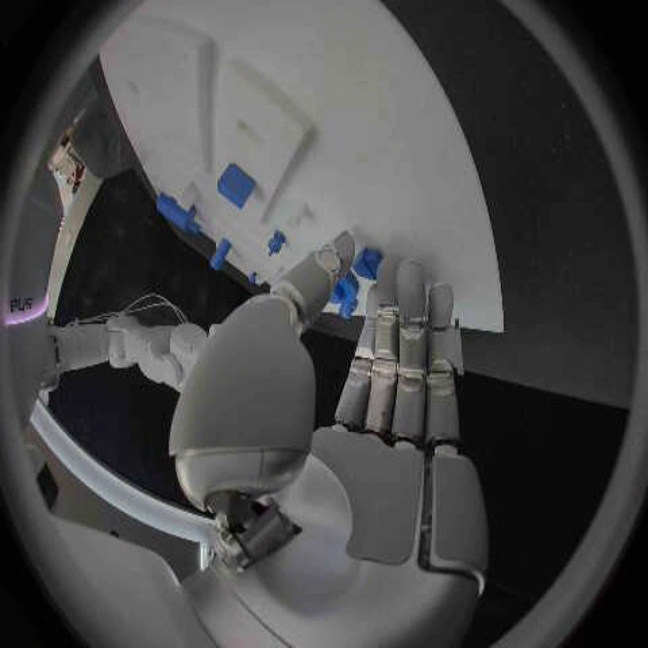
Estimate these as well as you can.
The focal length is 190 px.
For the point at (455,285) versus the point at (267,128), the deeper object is the point at (455,285).
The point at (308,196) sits eleven centimetres from the camera.
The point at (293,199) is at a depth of twelve centimetres.
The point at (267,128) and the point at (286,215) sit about seven centimetres from each other.
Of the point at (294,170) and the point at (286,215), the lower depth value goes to the point at (294,170).
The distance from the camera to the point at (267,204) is thirteen centimetres.
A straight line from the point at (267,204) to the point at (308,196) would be four centimetres long.
